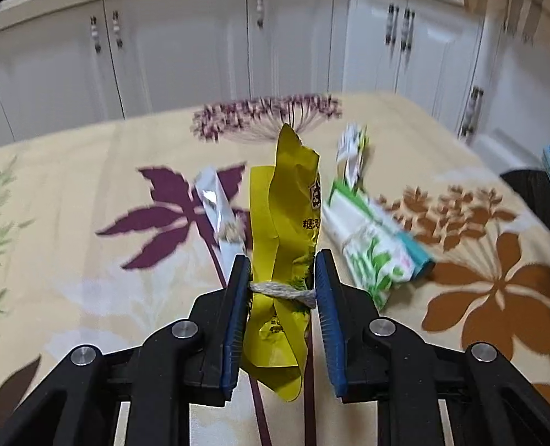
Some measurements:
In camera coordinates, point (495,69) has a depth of 52.0 centimeters.
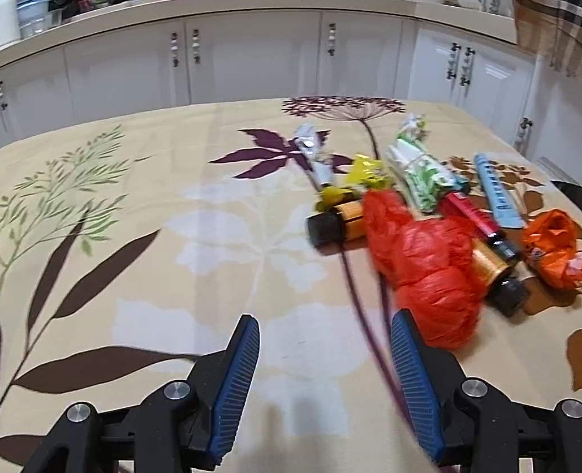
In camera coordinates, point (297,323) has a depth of 17.5 centimeters.
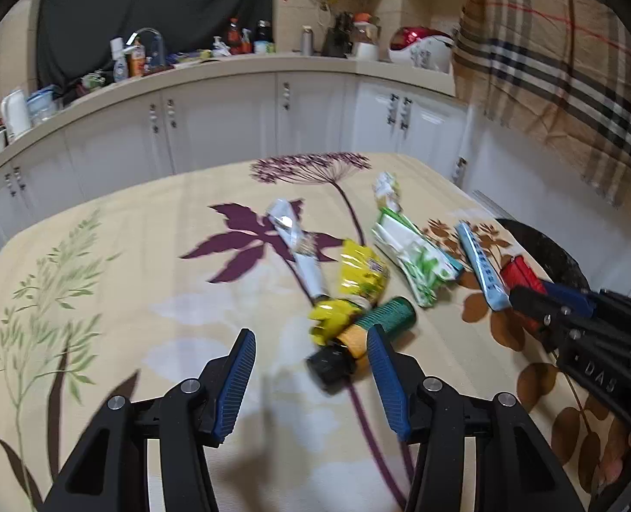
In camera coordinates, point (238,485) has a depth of 8.6 centimeters.
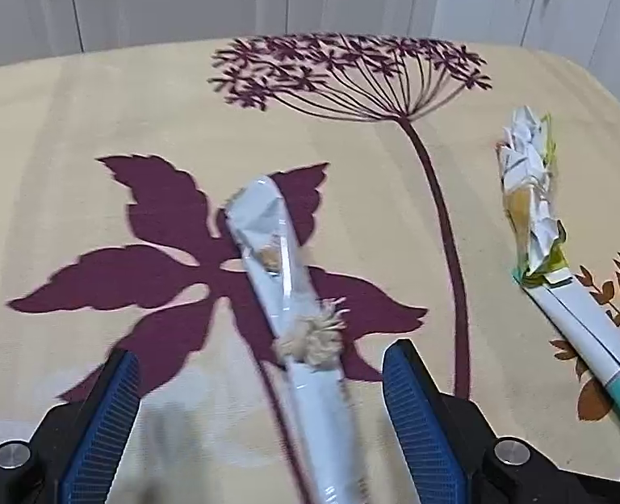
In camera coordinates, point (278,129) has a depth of 22.2 centimeters.
